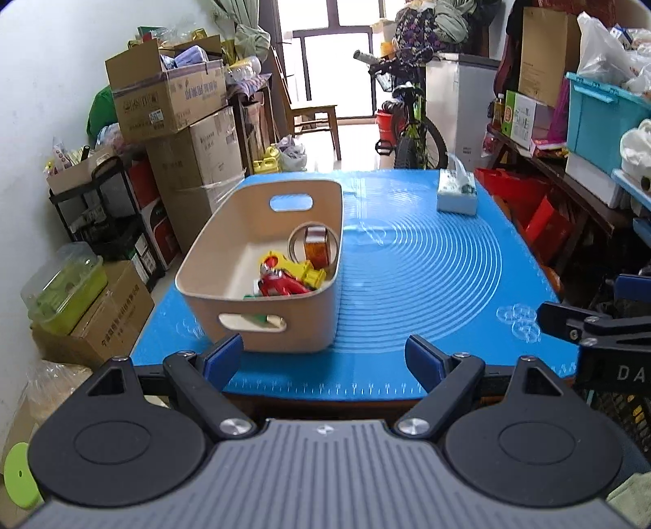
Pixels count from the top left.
Q1. Order point (x=489, y=125) and point (x=296, y=263) by distance to the camera: which is closest?
a: point (x=489, y=125)
b: point (x=296, y=263)
A1. b

Q2. What margin of depth does point (x=390, y=365) have over point (x=87, y=392)?
a: 6.1 in
b: 3.2 in
c: 11.6 in
A2. c

Q3. From the viewpoint of this shot, is point (x=316, y=313) under 29 in away?
a: Yes
b: No
A3. a

Q4. What's the range from the camera to point (x=95, y=386)?
a: 1.5 in
b: 4.6 in
c: 2.6 in
d: 7.9 in
A4. c

Q5. depth from camera for point (x=404, y=81)
a: 15.2 in
b: 28.9 in
c: 105.1 in
d: 55.1 in
A5. d

Q6. Give an estimate of the distance between point (x=87, y=392) and point (x=489, y=125).
a: 67.4 in
b: 38.0 in
c: 21.4 in
A6. a

